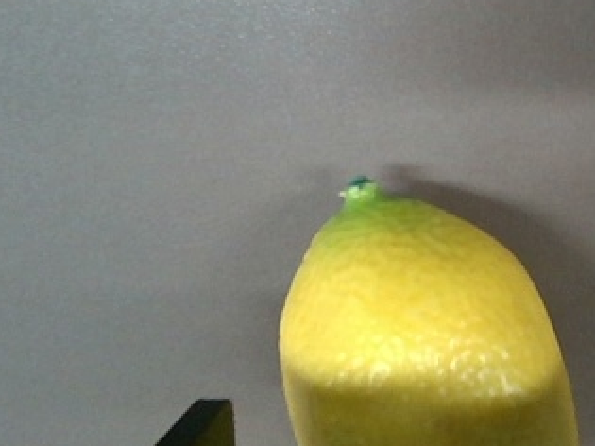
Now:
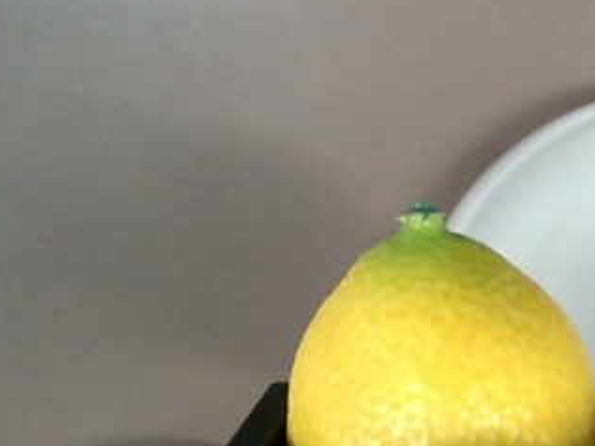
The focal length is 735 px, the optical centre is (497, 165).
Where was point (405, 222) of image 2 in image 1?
moved
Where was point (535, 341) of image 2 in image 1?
moved
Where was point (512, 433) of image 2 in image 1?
moved
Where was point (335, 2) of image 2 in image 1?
out of view
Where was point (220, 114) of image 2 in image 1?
out of view
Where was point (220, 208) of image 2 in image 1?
out of view
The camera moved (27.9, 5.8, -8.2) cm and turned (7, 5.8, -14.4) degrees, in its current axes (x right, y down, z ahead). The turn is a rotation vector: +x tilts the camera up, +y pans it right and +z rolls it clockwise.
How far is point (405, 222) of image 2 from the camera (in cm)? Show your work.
Same point in image 1: it moved, so can't triangulate
Estimated depth ≈ 16.6 cm
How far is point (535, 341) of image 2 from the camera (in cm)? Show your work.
Same point in image 1: it moved, so can't triangulate
Estimated depth ≈ 13.6 cm
